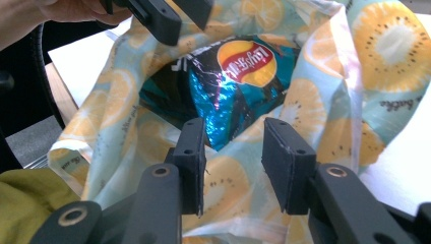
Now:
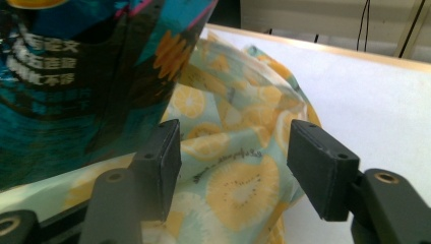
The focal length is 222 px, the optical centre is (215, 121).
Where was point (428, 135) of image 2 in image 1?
out of view
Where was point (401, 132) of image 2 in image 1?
out of view
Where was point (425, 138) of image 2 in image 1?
out of view
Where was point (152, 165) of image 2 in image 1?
on the gripper
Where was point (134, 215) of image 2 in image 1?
on the gripper
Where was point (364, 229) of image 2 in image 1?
on the gripper
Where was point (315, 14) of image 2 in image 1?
out of view
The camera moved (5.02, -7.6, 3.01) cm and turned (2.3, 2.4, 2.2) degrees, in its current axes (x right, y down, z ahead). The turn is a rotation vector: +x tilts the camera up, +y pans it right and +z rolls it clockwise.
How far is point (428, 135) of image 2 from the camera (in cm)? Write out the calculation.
Match in image 1: out of view, so can't triangulate
Estimated depth ≈ 23.8 cm
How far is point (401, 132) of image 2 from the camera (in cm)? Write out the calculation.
Match in image 1: out of view, so can't triangulate
Estimated depth ≈ 24.7 cm
